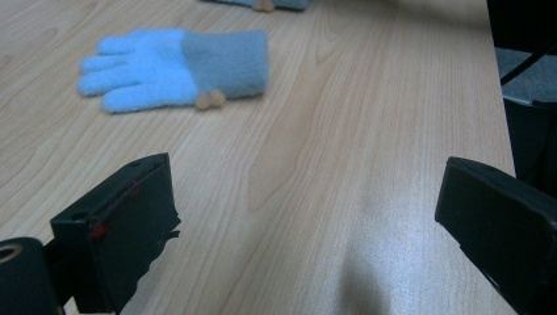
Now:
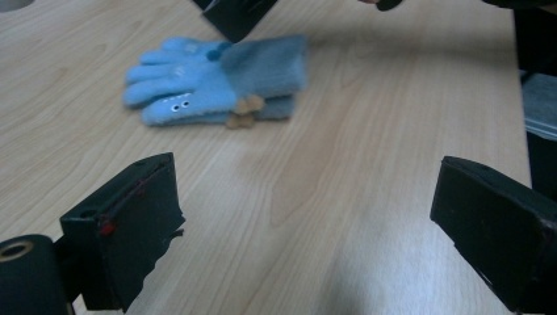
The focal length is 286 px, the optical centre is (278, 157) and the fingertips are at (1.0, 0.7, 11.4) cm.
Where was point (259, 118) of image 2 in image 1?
[232, 97]
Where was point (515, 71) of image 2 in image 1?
[490, 39]
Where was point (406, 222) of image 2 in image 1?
[391, 196]
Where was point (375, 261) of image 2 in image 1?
[361, 239]
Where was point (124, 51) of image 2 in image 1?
[78, 35]
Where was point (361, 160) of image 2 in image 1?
[342, 136]
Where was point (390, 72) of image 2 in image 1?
[366, 45]
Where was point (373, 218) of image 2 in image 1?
[357, 195]
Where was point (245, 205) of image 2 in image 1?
[220, 190]
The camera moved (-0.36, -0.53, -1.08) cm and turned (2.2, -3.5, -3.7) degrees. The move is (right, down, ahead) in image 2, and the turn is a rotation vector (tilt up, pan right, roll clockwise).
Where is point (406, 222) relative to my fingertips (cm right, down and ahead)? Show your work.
In image 1: (391, 196)
Lens distortion: small
Corrected for the turn = (391, 196) rotated by (-2.2, 3.5, 3.7) degrees = (409, 216)
Shift in y = 216 - 222 = -6 px, too small to triangulate
Depth by eye ≈ 15.3 cm
Right of the camera = (x - centre x) * depth / focal length = (406 - 278) * 15.3 / 286 = 6.8 cm
Down from the camera = (y - centre y) * depth / focal length = (222 - 157) * 15.3 / 286 = 3.5 cm
From the fingertips = (right, down, depth) - fingertips = (6.8, 3.5, 15.3) - (1.0, 0.7, 11.4) = (5.8, 2.8, 3.9) cm
Between the fingers? no
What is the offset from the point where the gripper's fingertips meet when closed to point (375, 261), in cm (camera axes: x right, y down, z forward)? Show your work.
In image 1: (361, 239)
Lens distortion: small
Corrected for the turn = (361, 239) rotated by (-2.2, 3.5, 3.7) degrees = (375, 259)
Shift in y = 259 - 261 = -2 px, too small to triangulate
Depth by eye ≈ 14.0 cm
Right of the camera = (x - centre x) * depth / focal length = (375 - 278) * 14.0 / 286 = 4.7 cm
Down from the camera = (y - centre y) * depth / focal length = (261 - 157) * 14.0 / 286 = 5.1 cm
From the fingertips = (right, down, depth) - fingertips = (4.7, 5.1, 14.0) - (1.0, 0.7, 11.4) = (3.7, 4.4, 2.6) cm
Between the fingers? no
